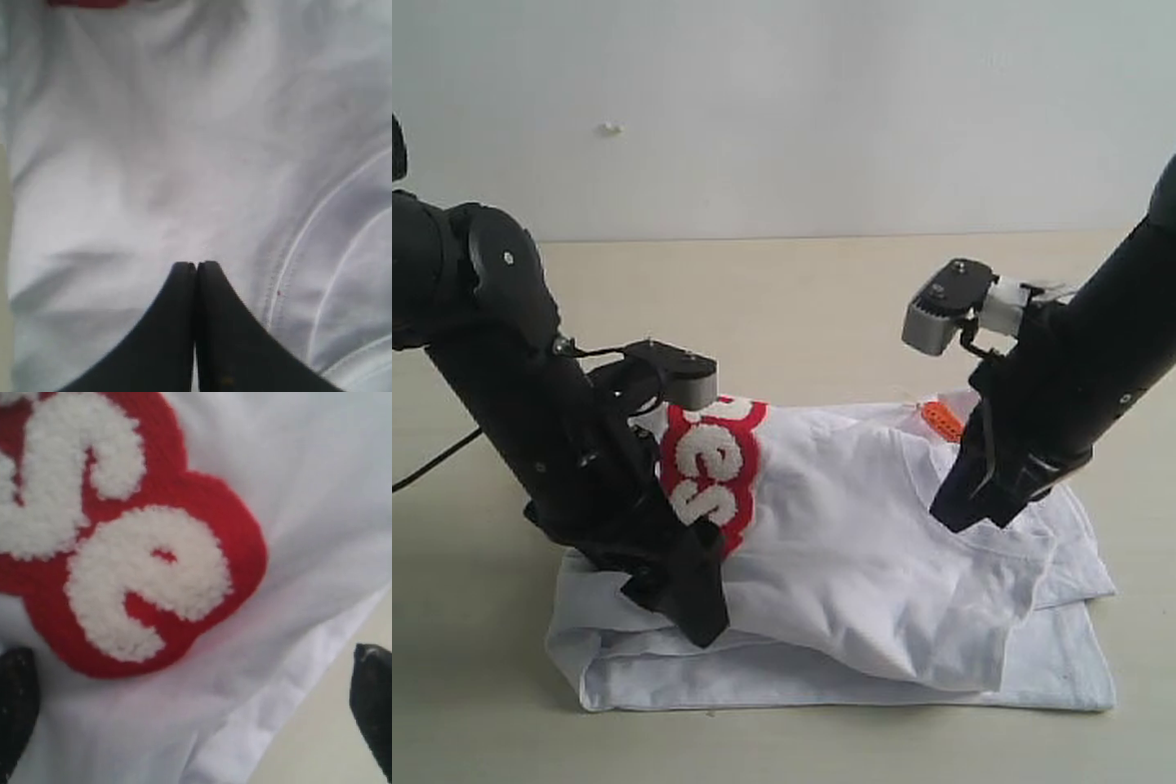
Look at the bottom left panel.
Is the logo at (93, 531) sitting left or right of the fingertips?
Left for the logo at (93, 531).

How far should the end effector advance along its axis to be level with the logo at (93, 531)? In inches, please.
About 0.2 inches.

